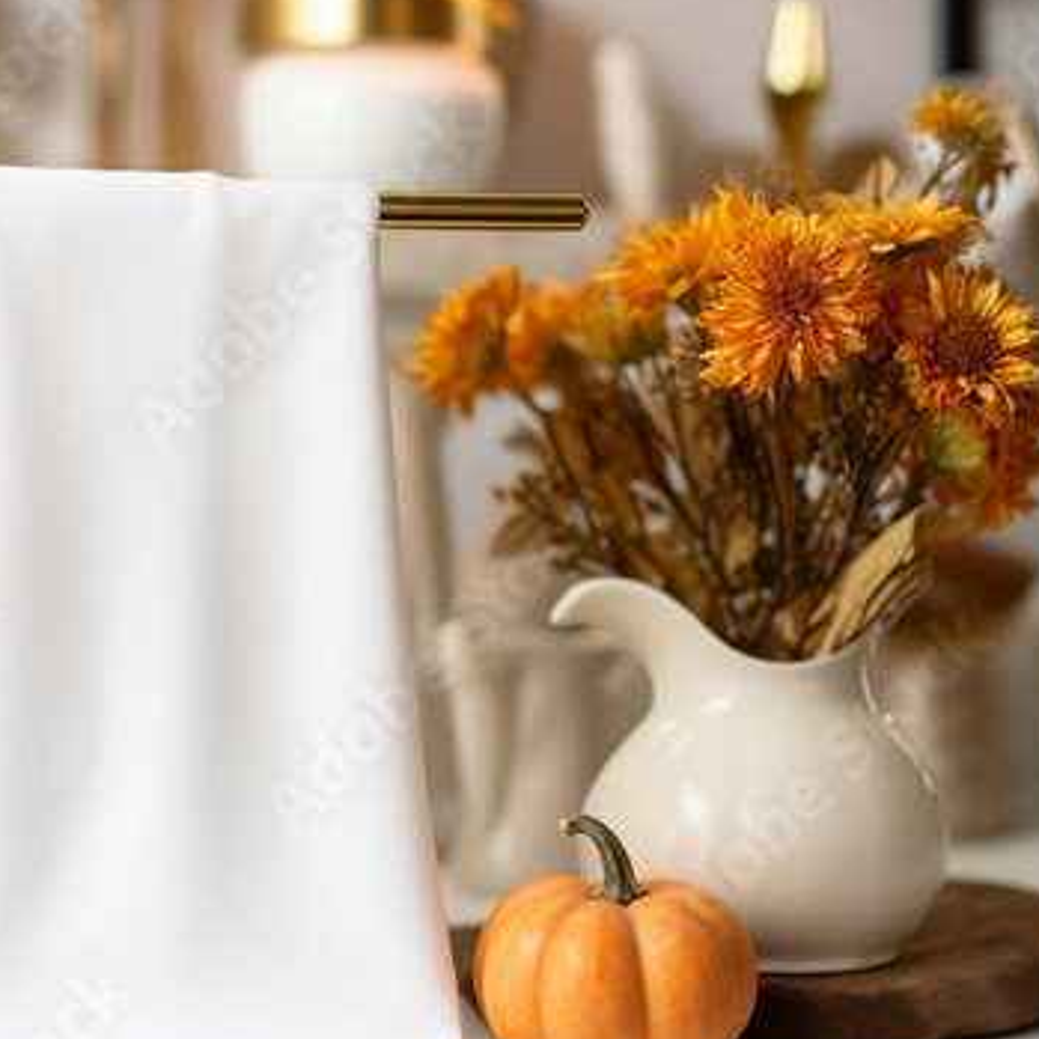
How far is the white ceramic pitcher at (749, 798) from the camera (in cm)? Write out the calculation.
Endpoints: (582, 808), (943, 810)
True span ≈ 16.5 cm
Span in pixels = √((943 - 582)² + (810 - 808)²) = 361 px
Focal length ≈ 1780 px
Depth = focal length × true span / span in pixels = 1780 × 16.5 / 361 = 81.4 cm
